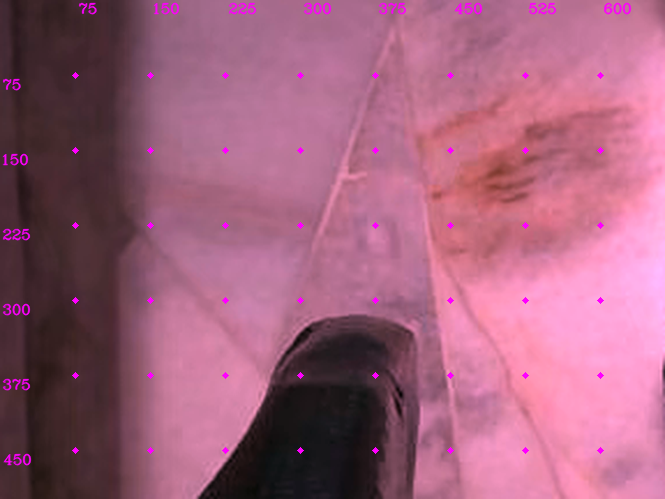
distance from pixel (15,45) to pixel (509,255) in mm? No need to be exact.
327
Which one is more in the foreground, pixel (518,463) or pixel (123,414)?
pixel (518,463)
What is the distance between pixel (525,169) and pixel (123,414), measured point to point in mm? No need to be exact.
344
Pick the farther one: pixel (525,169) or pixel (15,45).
pixel (525,169)
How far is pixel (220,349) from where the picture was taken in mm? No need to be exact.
697
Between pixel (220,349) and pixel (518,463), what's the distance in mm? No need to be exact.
230
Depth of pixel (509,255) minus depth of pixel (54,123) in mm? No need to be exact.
102
